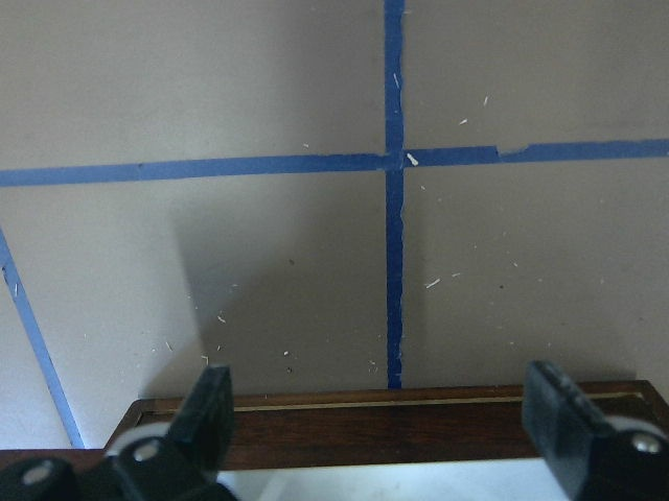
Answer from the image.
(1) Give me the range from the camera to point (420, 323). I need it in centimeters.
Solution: 30.4 centimeters
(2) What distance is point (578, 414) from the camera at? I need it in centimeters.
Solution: 10.9 centimeters
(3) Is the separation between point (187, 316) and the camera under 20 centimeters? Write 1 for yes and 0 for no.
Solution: 0
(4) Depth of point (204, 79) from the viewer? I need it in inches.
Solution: 10.0 inches
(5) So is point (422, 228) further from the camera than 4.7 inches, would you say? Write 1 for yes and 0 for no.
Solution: 1
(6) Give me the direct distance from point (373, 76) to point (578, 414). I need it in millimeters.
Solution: 193 millimeters
